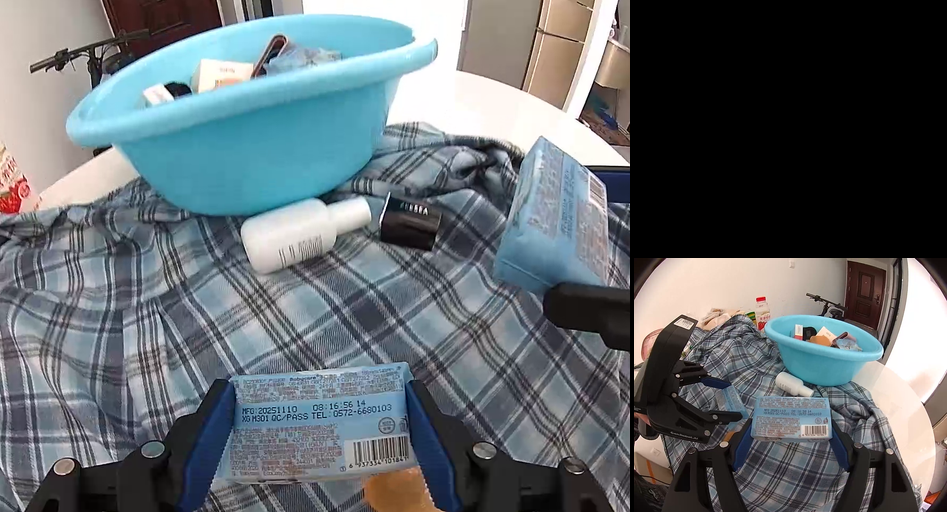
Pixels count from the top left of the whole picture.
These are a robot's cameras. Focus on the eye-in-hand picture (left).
**how much further back is the turquoise basin @ x=239, y=169 compared to pixel x=189, y=125
1: 0.10 metres 2: 0.06 metres**
2

**The plaid cloth @ x=107, y=313 farther than the light blue wipes pack @ x=319, y=422 by?
1: 0.11 metres 2: 0.06 metres 3: 0.03 metres 4: 0.23 metres**
1

**How far are the light blue wipes pack @ x=319, y=422 and the plaid cloth @ x=107, y=313 from each other?
1: 0.06 metres 2: 0.09 metres 3: 0.13 metres 4: 0.20 metres**
4

**Which of the black cap @ x=410, y=225 and pixel x=140, y=215 is at the front, depth-wise?
1: pixel x=140, y=215 2: the black cap @ x=410, y=225**
2

**Give the depth of the white bottle @ x=298, y=239 relative to the camera.
1: 0.43 metres 2: 0.10 metres 3: 0.86 metres 4: 0.21 metres**
4

